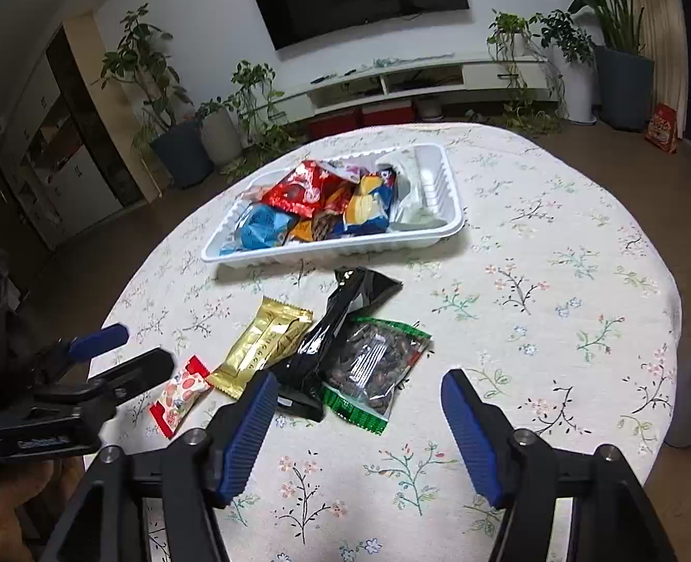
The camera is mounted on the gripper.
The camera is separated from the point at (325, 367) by 20.7 centimeters.
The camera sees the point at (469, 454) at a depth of 7.4 centimeters.
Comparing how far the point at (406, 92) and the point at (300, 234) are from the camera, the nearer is the point at (300, 234).
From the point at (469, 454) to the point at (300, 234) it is 30.2 centimeters.
